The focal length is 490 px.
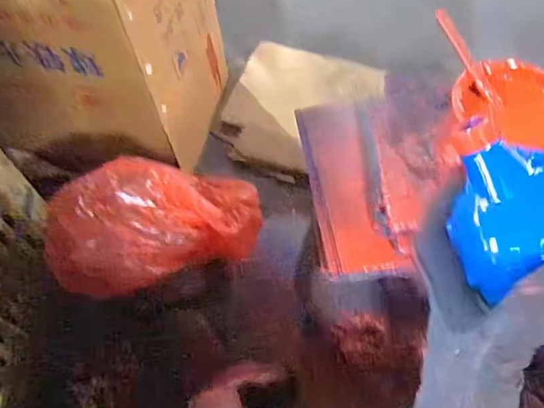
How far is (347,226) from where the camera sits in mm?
573

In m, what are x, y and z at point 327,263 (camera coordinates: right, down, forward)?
(0.066, 0.070, 0.567)

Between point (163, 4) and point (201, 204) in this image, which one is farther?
point (163, 4)

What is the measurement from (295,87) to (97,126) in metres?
0.407

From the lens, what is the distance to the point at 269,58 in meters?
1.059

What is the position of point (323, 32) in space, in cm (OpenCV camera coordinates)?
(12.4, -41.5, 117.2)

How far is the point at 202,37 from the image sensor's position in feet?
2.912

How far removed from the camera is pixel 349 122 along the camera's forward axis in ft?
2.115

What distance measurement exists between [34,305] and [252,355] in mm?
333

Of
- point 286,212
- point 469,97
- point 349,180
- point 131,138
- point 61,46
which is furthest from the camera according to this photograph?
point 286,212

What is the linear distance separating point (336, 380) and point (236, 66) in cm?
72.6

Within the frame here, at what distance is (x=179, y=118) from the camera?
2.869ft

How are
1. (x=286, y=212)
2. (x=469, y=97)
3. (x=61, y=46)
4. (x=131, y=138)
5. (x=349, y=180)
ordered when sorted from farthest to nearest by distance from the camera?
(x=286, y=212) > (x=131, y=138) > (x=61, y=46) > (x=349, y=180) > (x=469, y=97)

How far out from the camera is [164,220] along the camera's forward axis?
1.950 ft

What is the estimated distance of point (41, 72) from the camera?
79.3cm

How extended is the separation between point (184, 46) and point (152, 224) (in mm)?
358

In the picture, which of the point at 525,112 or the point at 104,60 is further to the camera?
the point at 104,60

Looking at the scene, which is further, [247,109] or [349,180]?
[247,109]

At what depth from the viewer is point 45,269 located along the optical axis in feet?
2.434

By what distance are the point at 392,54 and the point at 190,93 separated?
0.512m

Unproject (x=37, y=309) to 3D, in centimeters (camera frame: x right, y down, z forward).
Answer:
(-31.9, 14.5, 71.2)

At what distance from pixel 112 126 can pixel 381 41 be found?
2.101 ft

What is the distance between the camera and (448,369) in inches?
9.16
